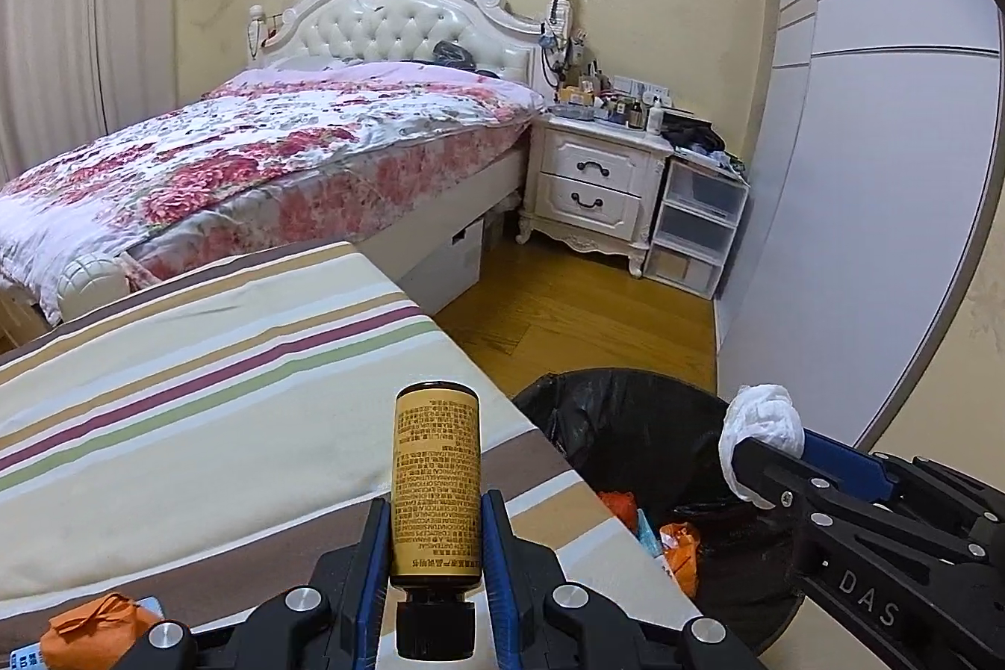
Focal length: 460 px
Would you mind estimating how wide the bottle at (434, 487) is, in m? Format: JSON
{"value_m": 0.021}
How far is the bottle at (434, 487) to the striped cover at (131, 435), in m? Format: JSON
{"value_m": 0.212}
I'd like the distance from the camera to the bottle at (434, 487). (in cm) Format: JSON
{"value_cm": 10.6}
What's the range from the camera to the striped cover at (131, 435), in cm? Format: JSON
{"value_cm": 22.4}
